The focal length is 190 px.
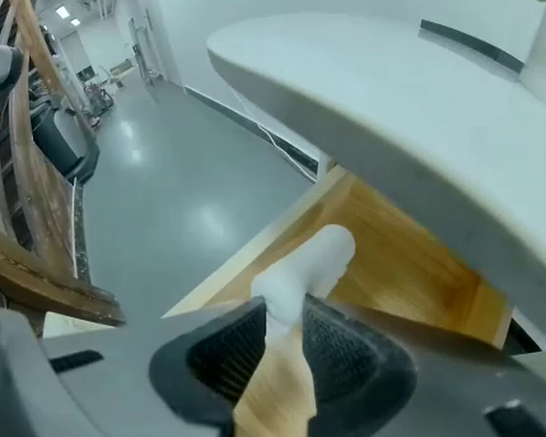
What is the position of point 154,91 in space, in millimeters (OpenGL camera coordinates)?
(-1796, 1857, -2280)

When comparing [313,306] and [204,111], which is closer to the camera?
[313,306]

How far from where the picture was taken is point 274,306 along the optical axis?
10.9 centimetres

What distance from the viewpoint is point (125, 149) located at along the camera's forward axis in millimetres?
1519

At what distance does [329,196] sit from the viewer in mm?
190

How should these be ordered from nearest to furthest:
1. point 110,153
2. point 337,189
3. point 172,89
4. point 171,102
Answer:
point 337,189
point 110,153
point 171,102
point 172,89

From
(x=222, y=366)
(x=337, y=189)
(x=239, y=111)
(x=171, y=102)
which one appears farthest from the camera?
(x=171, y=102)

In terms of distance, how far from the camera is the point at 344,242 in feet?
0.429

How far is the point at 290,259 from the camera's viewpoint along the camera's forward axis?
12.1 centimetres

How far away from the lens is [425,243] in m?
0.185

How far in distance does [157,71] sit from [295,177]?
3592 mm

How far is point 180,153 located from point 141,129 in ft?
2.808

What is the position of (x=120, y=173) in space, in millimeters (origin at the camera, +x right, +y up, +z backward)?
(-1267, 347, -1341)

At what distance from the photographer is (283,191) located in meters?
1.022

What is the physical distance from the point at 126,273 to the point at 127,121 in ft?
6.481

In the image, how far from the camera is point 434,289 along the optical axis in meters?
0.196

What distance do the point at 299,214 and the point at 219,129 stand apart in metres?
1.507

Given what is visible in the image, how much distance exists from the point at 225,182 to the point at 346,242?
106.8 centimetres

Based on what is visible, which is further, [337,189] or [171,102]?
[171,102]

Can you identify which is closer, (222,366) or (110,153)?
(222,366)

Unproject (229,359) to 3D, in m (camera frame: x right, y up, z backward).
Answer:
(-0.021, -0.067, -0.079)

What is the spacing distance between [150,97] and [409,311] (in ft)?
10.636

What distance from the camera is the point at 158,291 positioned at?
0.852 metres
